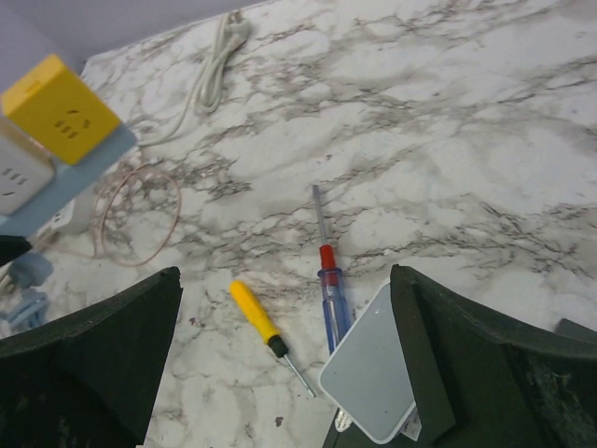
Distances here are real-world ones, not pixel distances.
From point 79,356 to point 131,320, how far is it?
2.5 centimetres

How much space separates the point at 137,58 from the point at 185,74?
0.562ft

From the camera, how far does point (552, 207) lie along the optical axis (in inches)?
11.77

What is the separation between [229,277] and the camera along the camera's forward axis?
1.378ft

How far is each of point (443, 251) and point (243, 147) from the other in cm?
28.8

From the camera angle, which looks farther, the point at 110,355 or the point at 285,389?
the point at 285,389

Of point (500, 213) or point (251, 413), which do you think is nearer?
point (500, 213)

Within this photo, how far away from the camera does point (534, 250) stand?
0.964ft

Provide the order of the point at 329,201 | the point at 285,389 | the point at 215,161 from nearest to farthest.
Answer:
the point at 285,389
the point at 329,201
the point at 215,161

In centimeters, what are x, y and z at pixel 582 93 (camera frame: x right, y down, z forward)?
(24.9, -11.8, 32.0)

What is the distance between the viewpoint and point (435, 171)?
0.35 metres

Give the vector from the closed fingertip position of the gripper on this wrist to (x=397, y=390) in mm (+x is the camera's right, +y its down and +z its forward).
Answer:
(74, 97, 110)

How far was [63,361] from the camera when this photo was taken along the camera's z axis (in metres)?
0.07

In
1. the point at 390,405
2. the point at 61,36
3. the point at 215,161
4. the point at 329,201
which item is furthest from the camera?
the point at 61,36

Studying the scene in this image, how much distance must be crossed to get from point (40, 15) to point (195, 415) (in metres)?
0.83

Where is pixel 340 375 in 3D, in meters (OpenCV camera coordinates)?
(0.030, 0.114, 0.280)

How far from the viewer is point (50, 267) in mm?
350

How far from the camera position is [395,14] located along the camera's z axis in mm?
451

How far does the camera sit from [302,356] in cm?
34.9

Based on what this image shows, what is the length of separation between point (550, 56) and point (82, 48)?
891 mm

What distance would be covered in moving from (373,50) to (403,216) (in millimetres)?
225

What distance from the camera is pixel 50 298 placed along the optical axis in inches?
21.96

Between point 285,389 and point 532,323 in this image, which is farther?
point 285,389

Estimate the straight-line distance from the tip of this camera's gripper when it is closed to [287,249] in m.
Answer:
0.25

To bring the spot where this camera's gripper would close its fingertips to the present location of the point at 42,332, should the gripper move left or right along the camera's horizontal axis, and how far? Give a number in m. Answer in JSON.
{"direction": "left", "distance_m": 0.054}

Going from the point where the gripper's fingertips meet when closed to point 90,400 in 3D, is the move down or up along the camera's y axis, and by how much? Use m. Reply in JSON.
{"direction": "down", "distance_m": 0.022}

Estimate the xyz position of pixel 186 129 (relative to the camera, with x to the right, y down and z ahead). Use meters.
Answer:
(-0.176, -0.148, 0.556)
